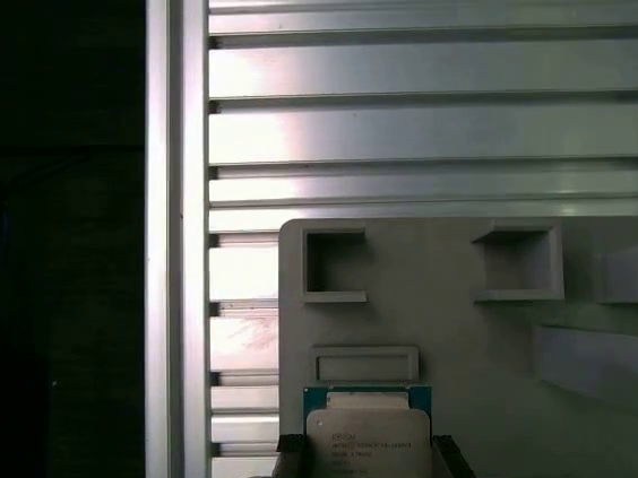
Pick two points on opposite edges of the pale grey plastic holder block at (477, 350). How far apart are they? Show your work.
True span ≈ 14.0 cm
Opposite edges: (477, 218), (477, 470)
Span in the image = 470 - 218 = 252 px
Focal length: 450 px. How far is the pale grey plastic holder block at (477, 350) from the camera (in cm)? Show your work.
Depth = focal length * true span / span in the image = 450 * 14.0 / 252 = 25.0 cm
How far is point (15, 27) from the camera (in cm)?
113.8
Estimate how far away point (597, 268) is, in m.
0.251
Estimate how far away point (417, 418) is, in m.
0.151
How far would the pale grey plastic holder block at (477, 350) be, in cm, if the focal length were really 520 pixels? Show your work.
Depth = focal length * true span / span in the image = 520 * 14.0 / 252 = 28.9 cm
